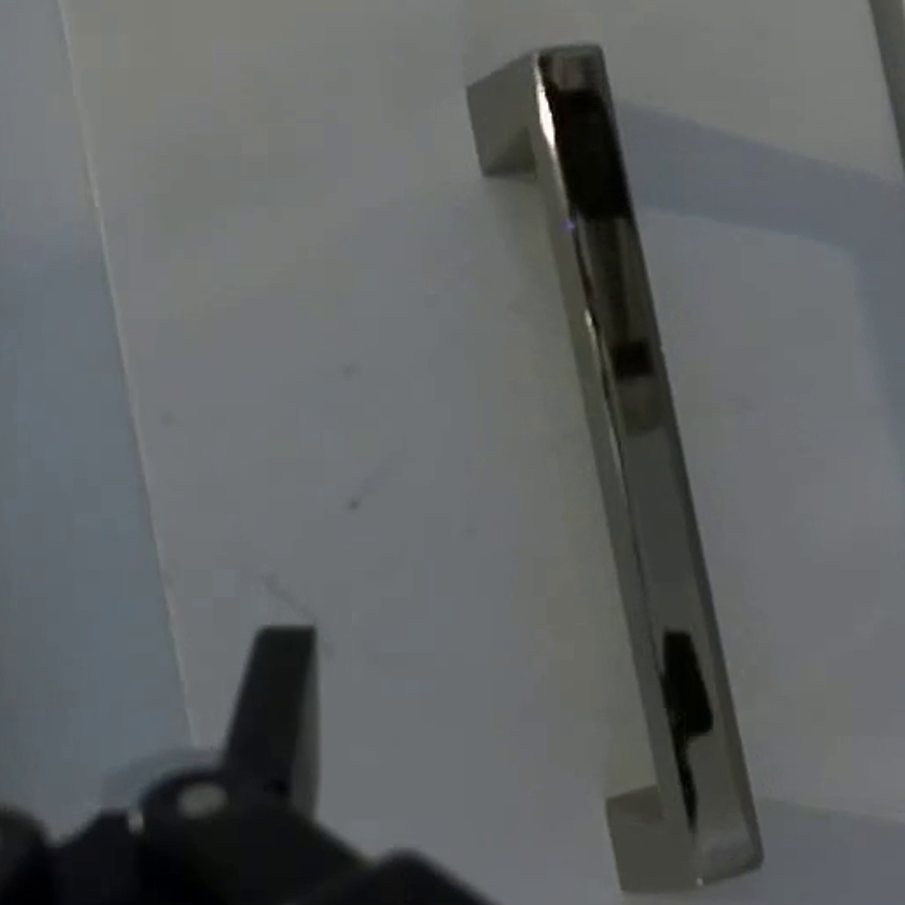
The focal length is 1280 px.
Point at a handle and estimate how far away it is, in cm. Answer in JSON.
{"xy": [542, 112], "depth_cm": 20.9}
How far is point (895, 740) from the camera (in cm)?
24.1
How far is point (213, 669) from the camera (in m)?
0.217
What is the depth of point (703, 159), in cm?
24.6
